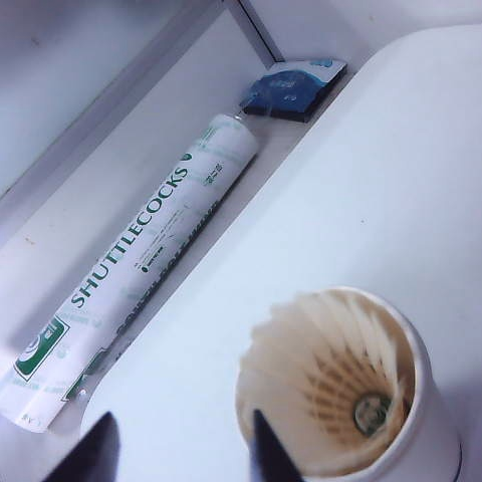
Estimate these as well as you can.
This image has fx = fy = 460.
After turning this image 90 degrees to the right, is the shuttlecock tube in the bottom or top half?
A: bottom
B: top
Answer: B
To crop the cup out of this picture while leaving the shuttlecock tube in, which edge, right or left, should the crop come from?
A: left
B: right
Answer: B
To keep the cup in the shot while discarding one half, right or left, which half goes?
A: right
B: left
Answer: B
If someone said the shuttlecock tube is nearer the camera than the cup, would they be wrong or right?
A: right
B: wrong
Answer: B
